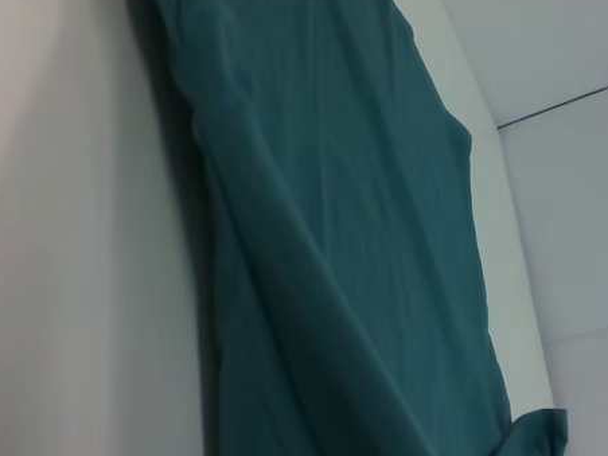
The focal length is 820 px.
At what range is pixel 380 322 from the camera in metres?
0.439

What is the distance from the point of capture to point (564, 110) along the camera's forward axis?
1204 millimetres

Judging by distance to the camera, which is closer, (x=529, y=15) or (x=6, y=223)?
(x=6, y=223)

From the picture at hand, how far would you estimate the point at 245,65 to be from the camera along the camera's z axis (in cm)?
37.3

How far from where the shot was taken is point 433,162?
0.705 m

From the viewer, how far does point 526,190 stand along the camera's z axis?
3.851 feet

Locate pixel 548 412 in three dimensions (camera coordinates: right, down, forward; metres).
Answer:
(0.188, 0.143, 0.624)

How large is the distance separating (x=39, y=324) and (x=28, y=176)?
0.129 feet

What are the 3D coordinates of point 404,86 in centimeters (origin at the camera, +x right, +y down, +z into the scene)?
(8.3, -11.6, 68.1)

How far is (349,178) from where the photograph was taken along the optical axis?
0.468 m

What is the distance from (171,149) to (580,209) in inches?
36.58

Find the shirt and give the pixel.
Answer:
(339,277)

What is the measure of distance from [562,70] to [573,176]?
15.2 cm

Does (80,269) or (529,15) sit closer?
(80,269)

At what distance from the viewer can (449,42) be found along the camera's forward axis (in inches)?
40.99

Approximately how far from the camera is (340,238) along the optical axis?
421 mm

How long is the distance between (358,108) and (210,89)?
0.236m

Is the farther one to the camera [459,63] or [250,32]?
[459,63]
